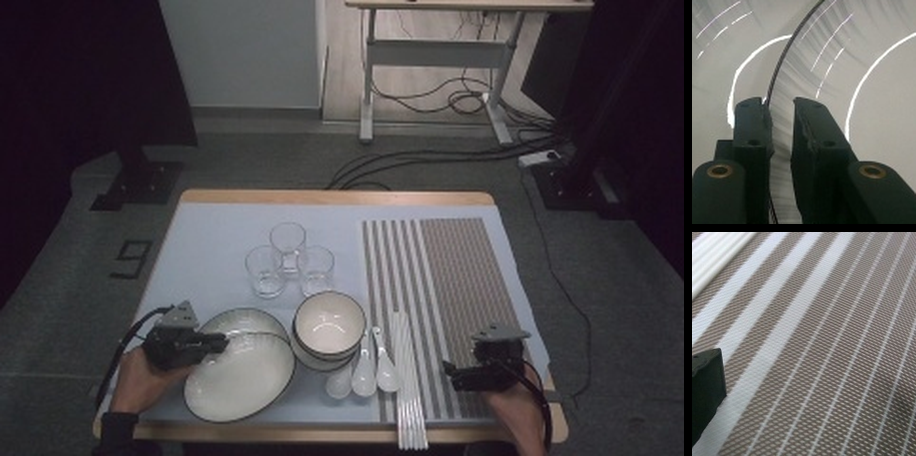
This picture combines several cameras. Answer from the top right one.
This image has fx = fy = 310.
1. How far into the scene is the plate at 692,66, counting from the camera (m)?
About 0.127 m.
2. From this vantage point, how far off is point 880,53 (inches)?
About 6.5 in.
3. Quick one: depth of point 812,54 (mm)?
Approximately 136 mm.
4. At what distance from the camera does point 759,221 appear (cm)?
Roughly 8.2 cm.
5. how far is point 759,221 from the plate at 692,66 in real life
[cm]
7.6 cm
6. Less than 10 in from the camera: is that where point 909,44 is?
Yes
